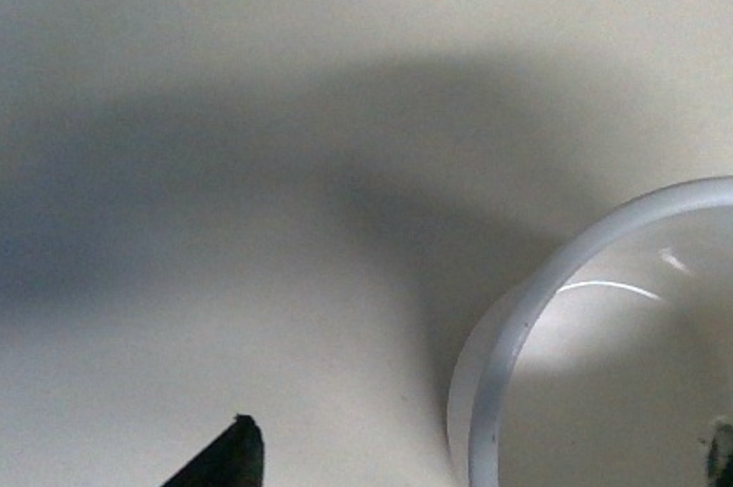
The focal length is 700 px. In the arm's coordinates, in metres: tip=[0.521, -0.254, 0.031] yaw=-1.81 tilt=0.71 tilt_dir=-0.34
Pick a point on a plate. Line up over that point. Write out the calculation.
Plate: at (207, 127)
Spot straight below the gripper: (477, 442)
Gap right in the picture ~ -0.059 m
Gap up in the picture ~ 0.081 m
Picture right, in the arm's axes = (cos(yaw), sin(yaw)) = (cos(-1.81), sin(-1.81)) = (-0.237, -0.972)
Picture up, in the arm's axes = (-sin(yaw), cos(yaw)) = (0.972, -0.237)
Move = gap right * picture right + gap up * picture up = -0.059 * (-0.237, -0.972) + 0.081 * (0.972, -0.237) = (0.093, 0.038) m
Goal = tip + move = (0.521, -0.254) + (0.093, 0.038) = (0.614, -0.216) m
Length of the move = sqrt(0.093**2 + 0.038**2) = 0.100 m
Lined up already (within 0.02 m)? 0.100 >= 0.02, so no
